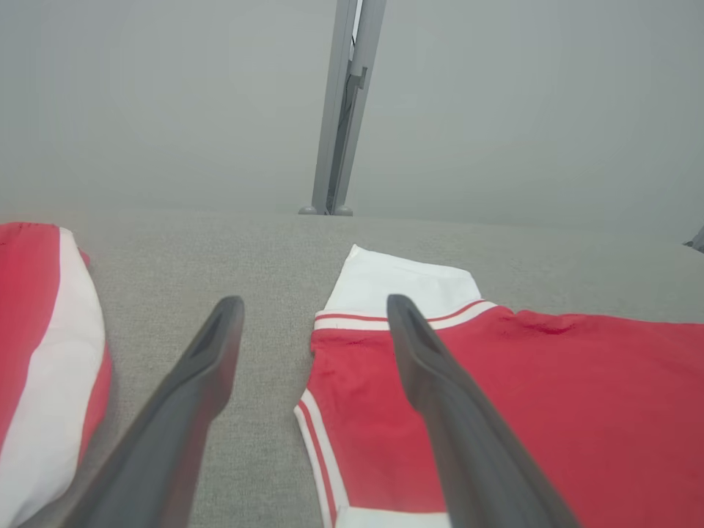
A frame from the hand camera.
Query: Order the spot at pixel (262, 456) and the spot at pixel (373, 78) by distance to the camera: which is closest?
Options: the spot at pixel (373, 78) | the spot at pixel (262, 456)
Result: the spot at pixel (262, 456)
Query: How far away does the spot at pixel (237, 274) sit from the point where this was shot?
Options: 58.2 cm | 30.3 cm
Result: 30.3 cm
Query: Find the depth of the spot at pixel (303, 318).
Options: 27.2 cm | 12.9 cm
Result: 27.2 cm
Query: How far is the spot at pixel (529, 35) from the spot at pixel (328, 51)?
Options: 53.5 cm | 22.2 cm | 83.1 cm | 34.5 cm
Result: 34.5 cm
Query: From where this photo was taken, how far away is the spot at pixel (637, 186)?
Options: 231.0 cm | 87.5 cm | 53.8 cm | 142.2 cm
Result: 87.5 cm
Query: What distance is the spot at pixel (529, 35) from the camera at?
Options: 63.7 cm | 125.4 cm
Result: 63.7 cm
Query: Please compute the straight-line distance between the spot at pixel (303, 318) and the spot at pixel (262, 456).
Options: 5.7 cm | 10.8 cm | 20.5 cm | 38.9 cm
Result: 10.8 cm
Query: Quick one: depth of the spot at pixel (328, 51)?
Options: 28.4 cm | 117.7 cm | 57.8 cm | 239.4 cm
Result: 57.8 cm
